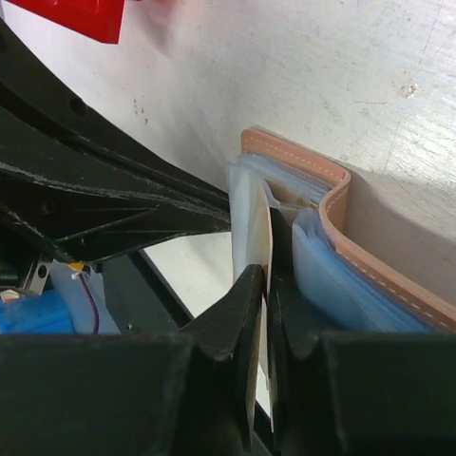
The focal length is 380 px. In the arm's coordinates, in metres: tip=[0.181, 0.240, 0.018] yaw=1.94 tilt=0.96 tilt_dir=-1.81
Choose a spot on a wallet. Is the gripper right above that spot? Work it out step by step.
Wallet: at (278, 175)
Where the gripper would land: (298, 259)
Gap right in the image ≈ -0.006 m
Gap up in the image ≈ 0.037 m
Image right, in the arm's axes = (cos(yaw), sin(yaw)) = (cos(1.94), sin(1.94)) = (-0.361, 0.933)
Image up, in the arm's axes = (-sin(yaw), cos(yaw)) = (-0.933, -0.361)
Move = gap right * image right + gap up * image up = -0.006 * (-0.361, 0.933) + 0.037 * (-0.933, -0.361) = (-0.032, -0.019) m
Goal = tip + move = (0.181, 0.240) + (-0.032, -0.019) = (0.149, 0.221) m
Distance to move = sqrt((-0.032)^2 + (-0.019)^2) = 0.037 m
Lined up (within 0.02 m)? 0.037 >= 0.02, so no
